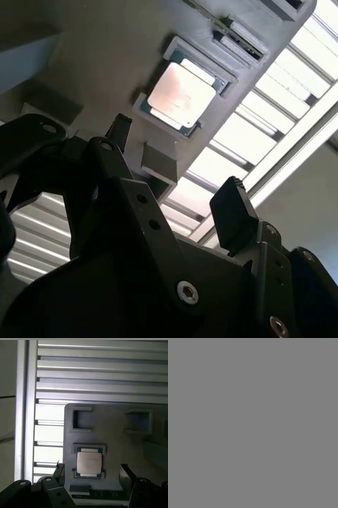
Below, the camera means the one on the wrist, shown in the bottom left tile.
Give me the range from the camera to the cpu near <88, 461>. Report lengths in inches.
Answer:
9.3
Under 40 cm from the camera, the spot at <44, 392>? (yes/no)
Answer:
yes
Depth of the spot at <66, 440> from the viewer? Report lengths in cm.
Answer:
24.9
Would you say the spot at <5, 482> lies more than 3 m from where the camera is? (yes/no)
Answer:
no
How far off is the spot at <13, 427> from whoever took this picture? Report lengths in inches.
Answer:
42.9
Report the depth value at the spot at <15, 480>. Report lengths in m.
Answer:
0.255
